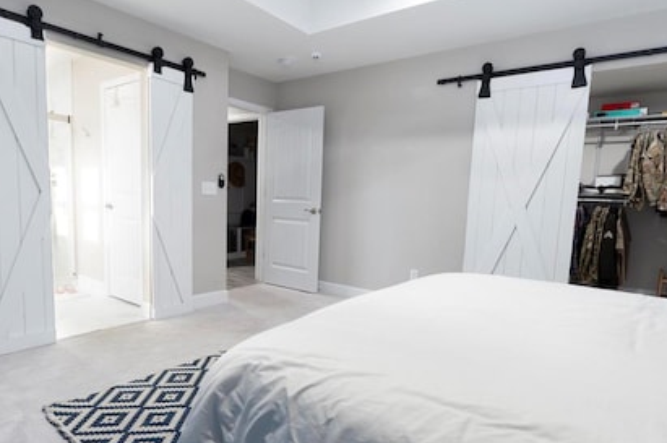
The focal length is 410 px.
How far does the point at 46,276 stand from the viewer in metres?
2.69

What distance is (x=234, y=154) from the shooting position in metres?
7.67

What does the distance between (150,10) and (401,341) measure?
3.17 m

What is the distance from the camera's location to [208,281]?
3910 millimetres

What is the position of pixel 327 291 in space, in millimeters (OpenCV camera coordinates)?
(-93, 815, 4610)

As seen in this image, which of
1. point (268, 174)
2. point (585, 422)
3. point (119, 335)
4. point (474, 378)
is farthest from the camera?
point (268, 174)

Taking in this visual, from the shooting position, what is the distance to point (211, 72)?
12.6 feet

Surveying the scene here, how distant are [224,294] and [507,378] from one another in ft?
11.4

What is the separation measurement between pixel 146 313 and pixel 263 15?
2.65 metres

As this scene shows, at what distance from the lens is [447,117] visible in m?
3.90

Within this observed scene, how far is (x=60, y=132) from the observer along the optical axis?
14.6 feet

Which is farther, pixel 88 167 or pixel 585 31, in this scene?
pixel 88 167

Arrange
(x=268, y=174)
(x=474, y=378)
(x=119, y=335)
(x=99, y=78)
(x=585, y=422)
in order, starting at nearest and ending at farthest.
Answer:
(x=585, y=422), (x=474, y=378), (x=119, y=335), (x=99, y=78), (x=268, y=174)

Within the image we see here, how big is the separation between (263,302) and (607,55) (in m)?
3.52

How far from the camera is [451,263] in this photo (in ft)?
12.7

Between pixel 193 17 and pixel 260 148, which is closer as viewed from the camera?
pixel 193 17

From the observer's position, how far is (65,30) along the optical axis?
280cm

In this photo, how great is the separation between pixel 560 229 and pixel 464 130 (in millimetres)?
1171

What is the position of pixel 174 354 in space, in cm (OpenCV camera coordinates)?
(-108, 90, 263)

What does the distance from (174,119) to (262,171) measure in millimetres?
1599

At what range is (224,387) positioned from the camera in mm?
1069

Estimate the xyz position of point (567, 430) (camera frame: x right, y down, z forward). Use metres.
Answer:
(0.43, 0.39, 0.76)

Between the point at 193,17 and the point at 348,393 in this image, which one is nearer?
the point at 348,393
